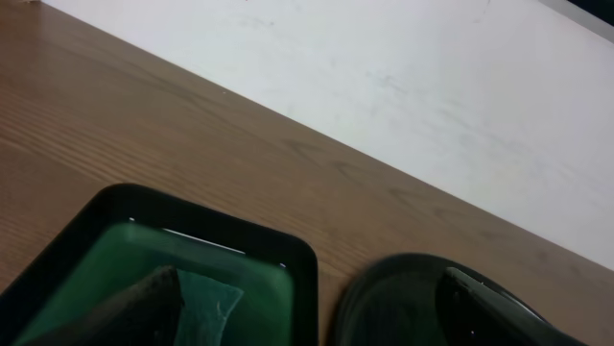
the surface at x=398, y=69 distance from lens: 54.0 centimeters
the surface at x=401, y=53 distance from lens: 52.7 centimeters
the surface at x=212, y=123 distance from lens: 47.7 centimeters
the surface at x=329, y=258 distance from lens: 35.1 centimeters
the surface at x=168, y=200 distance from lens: 27.0 centimeters
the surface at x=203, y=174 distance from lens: 37.4 centimeters
